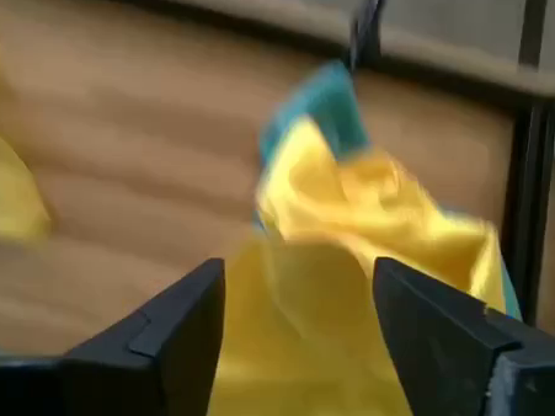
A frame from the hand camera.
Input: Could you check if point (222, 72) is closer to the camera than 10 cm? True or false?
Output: False.
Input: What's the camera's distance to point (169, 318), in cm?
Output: 6.9 cm.
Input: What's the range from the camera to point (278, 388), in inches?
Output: 9.9 in.
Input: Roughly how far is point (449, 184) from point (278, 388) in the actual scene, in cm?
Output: 19.5 cm.
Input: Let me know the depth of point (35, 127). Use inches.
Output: 11.4 in.
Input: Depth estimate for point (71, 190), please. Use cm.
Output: 28.2 cm.
